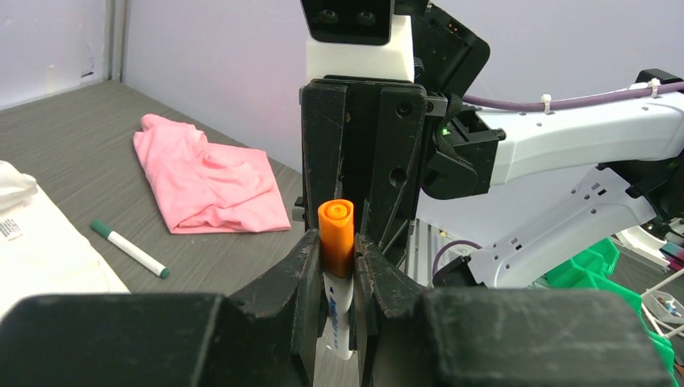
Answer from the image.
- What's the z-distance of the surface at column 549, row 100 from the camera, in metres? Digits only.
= 0.309
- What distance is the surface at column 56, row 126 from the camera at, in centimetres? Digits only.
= 55.7
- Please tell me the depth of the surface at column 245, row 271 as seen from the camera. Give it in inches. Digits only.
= 19.5
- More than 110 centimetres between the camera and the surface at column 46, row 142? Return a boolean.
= false
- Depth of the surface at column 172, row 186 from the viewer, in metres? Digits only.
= 0.524
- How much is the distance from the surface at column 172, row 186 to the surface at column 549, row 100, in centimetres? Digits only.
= 49.7
